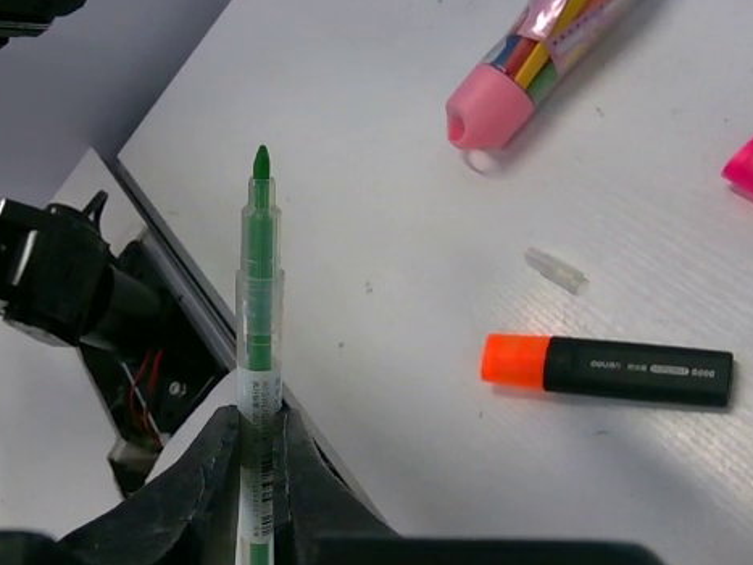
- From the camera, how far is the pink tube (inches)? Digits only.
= 13.2
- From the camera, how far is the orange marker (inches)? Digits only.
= 11.0
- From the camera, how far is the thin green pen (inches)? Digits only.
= 5.2
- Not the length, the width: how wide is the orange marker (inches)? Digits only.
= 1.0
